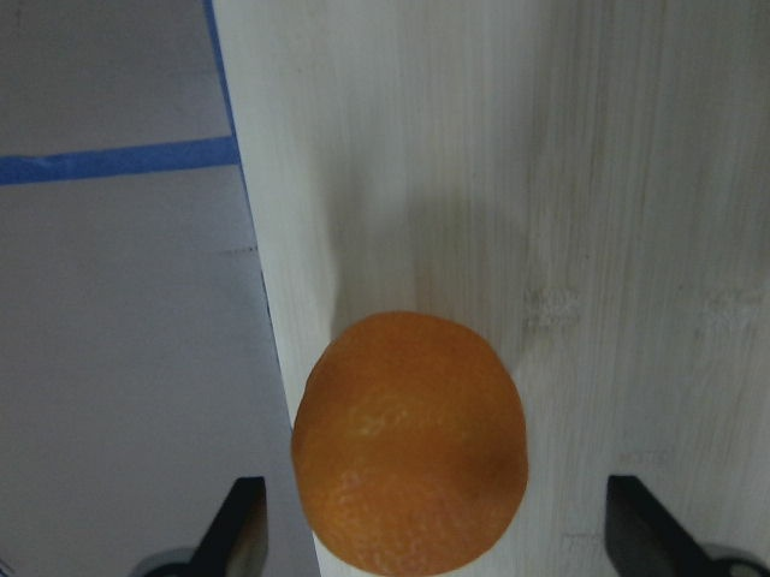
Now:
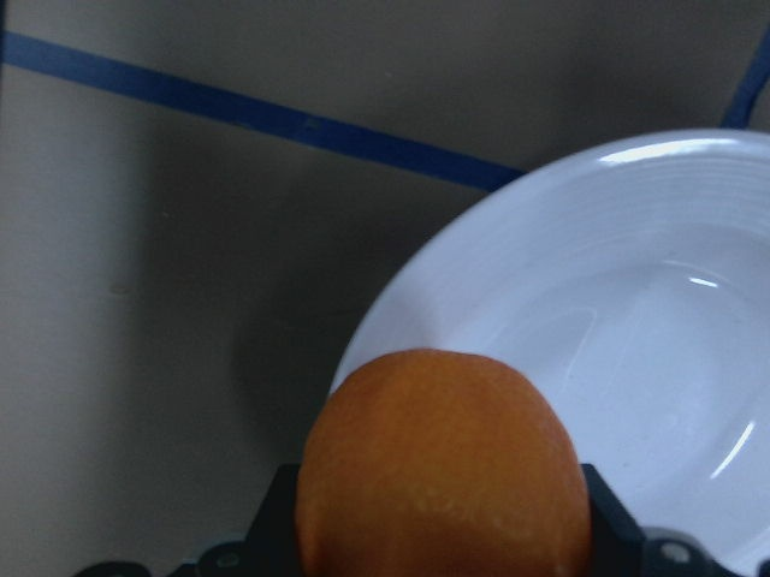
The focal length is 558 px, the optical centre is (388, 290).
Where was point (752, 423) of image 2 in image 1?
out of view
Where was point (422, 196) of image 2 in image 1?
out of view
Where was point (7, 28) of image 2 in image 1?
out of view
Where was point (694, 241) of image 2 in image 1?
out of view
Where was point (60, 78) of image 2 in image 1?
out of view
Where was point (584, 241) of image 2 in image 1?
out of view
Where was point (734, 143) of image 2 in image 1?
out of view
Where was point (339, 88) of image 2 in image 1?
out of view
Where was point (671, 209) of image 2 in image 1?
out of view
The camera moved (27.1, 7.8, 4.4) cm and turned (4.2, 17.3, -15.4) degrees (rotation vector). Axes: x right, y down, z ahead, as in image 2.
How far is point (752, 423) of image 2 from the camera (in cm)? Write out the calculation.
Same point in image 1: out of view, so can't triangulate
Depth: about 22.3 cm
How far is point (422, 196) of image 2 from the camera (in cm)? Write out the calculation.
Same point in image 1: out of view, so can't triangulate
Depth: about 19.3 cm
